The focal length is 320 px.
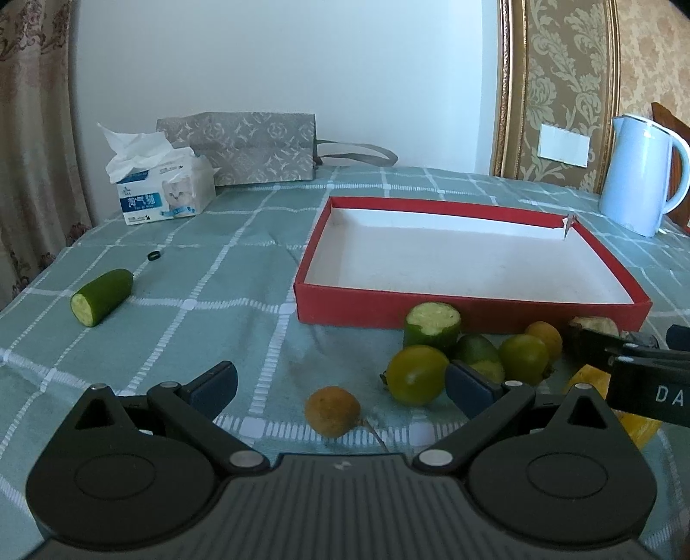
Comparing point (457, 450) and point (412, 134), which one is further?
point (412, 134)

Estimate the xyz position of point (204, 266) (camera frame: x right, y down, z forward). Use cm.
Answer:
(-13.6, -2.1, 29.9)

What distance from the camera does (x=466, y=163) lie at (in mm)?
772

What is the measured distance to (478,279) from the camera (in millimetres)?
276

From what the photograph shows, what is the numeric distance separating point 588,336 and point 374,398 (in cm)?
13.7

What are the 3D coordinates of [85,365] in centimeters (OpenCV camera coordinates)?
(-19.3, 5.9, 18.0)

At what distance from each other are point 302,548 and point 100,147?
1.15m

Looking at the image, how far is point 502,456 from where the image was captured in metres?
0.06

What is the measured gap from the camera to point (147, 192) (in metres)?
0.38

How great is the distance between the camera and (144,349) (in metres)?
0.20

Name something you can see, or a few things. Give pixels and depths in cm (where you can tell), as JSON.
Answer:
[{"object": "small brown fruit", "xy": [332, 412], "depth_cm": 14.6}, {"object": "green-yellow round fruit", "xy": [416, 375], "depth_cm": 15.8}, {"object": "cut cucumber stub", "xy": [431, 330], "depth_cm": 17.5}, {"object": "shallow red tray", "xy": [466, 312]}, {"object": "grey patterned bag", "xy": [255, 147], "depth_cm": 49.1}, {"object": "tissue box", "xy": [160, 194], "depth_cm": 38.4}]

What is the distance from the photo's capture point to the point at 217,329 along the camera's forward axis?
0.22m

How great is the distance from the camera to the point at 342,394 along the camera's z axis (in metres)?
0.15

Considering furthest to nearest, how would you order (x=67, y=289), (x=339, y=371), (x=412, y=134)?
(x=412, y=134) → (x=67, y=289) → (x=339, y=371)

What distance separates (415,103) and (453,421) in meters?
0.77

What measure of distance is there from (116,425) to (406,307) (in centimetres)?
17.8

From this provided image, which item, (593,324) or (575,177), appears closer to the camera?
(593,324)

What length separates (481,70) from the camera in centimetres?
63.0
